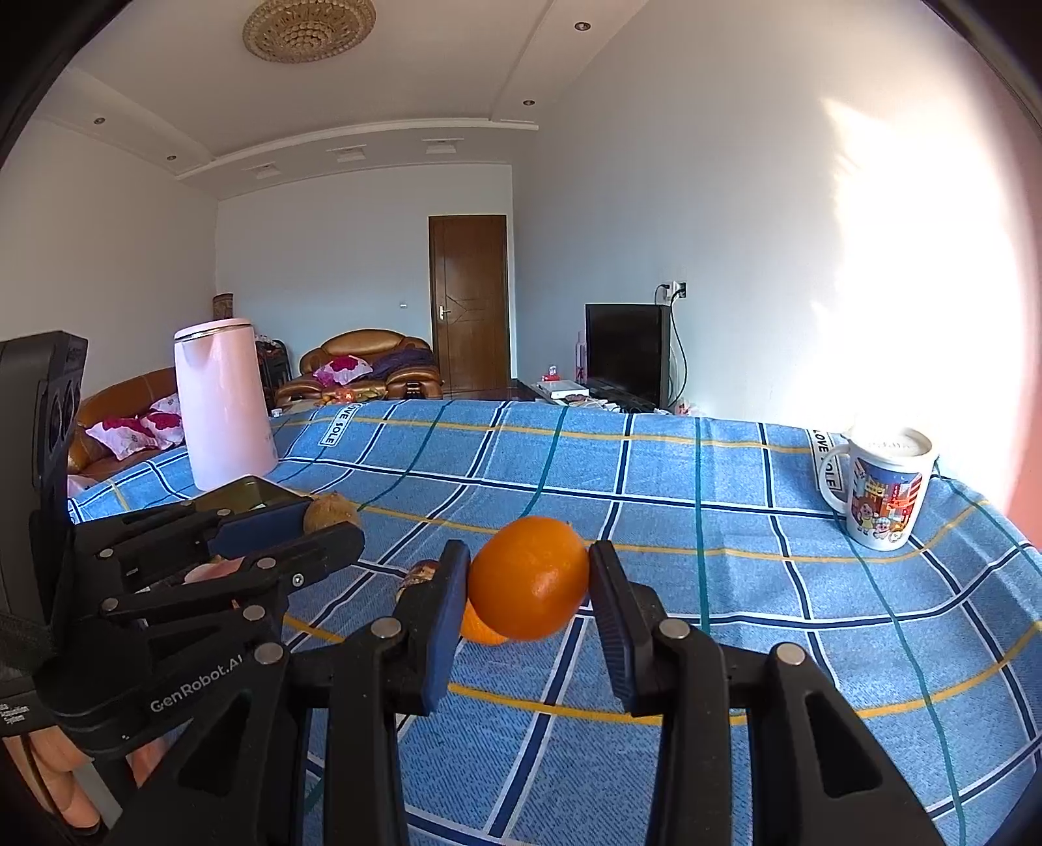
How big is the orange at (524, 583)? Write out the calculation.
True size ≈ 3.7 cm
Edge pixels: (485, 623), (575, 533)
Size in pixels = sqrt((575 - 485)^2 + (623 - 533)^2) = 127 px
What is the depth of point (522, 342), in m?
4.309
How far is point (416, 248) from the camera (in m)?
3.857
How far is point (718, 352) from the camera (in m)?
1.407
